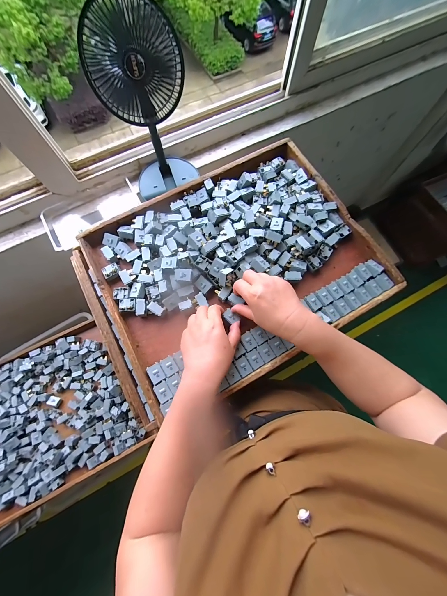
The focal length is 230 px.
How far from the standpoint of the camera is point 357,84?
68.6cm

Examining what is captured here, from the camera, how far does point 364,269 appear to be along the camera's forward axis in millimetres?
416

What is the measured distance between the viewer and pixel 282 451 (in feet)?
0.821

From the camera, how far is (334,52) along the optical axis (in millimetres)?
608

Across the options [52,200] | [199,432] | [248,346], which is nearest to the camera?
[199,432]

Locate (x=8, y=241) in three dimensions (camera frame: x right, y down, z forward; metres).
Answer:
(-0.563, -0.147, 0.595)

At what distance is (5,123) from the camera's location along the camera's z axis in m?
0.407

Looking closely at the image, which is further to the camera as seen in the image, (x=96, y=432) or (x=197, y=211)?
(x=96, y=432)

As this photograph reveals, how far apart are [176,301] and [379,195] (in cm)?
168.7

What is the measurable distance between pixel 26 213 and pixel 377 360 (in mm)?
857

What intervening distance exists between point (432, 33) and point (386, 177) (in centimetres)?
72.6

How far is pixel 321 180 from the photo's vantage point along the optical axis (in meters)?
0.457

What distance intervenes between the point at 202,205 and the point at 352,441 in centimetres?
43.8

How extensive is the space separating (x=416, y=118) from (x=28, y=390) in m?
1.801

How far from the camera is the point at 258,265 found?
1.319 feet

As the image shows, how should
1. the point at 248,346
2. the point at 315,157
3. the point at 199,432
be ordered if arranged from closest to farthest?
the point at 199,432, the point at 248,346, the point at 315,157

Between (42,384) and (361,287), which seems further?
(42,384)

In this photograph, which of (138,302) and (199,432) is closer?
(199,432)

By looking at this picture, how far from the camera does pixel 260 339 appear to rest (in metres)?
0.392

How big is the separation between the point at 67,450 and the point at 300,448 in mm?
679

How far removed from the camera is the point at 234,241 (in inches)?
16.98

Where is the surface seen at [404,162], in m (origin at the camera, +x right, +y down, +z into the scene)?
(0.963, -0.718, 1.204)

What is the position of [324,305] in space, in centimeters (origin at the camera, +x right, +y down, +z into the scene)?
(18.0, 1.3, 40.5)
